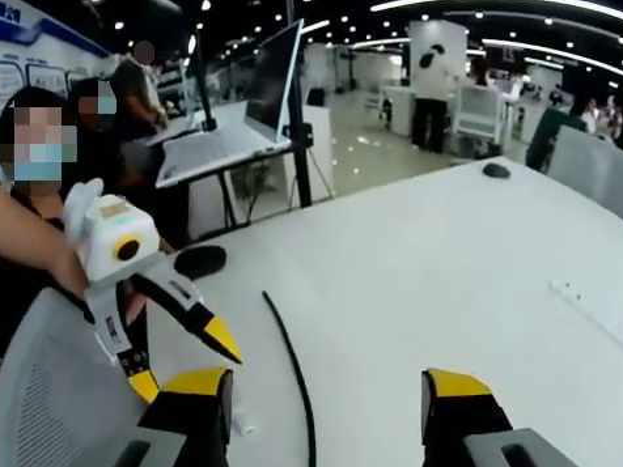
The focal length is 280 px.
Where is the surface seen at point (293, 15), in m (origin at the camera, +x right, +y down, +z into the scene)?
(-0.042, -0.491, 0.478)

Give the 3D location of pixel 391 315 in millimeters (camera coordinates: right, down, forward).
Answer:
(103, 106, 335)

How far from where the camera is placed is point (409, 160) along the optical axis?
299.8 cm

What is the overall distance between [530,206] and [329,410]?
0.67 meters

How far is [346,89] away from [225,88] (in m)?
2.27

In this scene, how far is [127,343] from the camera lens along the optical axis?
181mm

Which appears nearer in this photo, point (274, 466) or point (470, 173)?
point (274, 466)

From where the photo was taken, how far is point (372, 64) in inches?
180.25

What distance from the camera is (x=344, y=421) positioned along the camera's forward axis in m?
0.22

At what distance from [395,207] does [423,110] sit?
10.404ft

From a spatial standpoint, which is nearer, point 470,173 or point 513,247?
point 513,247

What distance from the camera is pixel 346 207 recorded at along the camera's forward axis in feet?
1.92

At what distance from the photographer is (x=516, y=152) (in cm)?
313.9

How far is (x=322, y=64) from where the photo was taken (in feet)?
15.23

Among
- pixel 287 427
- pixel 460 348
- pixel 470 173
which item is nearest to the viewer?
pixel 287 427

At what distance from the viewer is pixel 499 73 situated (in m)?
2.34

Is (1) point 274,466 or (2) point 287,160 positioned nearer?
(1) point 274,466

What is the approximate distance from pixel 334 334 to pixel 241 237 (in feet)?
0.92

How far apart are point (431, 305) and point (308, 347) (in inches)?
6.80

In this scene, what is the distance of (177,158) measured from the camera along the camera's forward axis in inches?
21.93

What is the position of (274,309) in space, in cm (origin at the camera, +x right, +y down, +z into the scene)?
(-5.0, 10.0, 35.5)

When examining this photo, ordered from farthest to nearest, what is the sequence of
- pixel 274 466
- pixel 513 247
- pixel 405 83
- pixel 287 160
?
1. pixel 405 83
2. pixel 287 160
3. pixel 513 247
4. pixel 274 466

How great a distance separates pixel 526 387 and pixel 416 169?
2.83m
